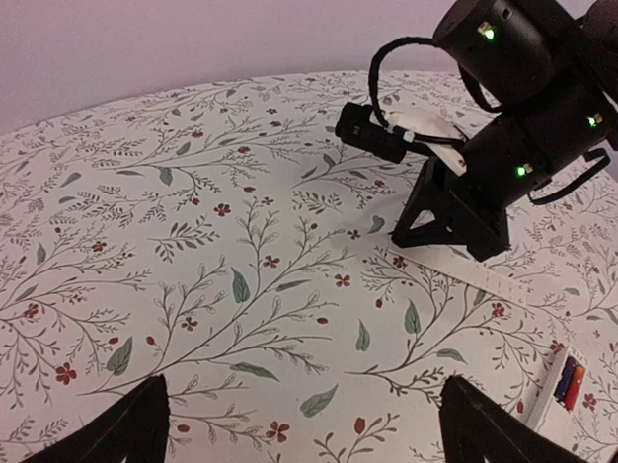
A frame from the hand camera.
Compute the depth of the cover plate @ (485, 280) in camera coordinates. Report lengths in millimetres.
It's 289 millimetres away.
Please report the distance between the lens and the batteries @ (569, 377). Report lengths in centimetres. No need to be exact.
Approximately 20 centimetres.
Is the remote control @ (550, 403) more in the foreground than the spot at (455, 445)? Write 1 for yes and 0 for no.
0
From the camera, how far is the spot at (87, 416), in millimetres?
176 millimetres, roughly.
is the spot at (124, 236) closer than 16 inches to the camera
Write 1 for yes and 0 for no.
1
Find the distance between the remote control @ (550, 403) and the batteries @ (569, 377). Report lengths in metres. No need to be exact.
~0.03 metres
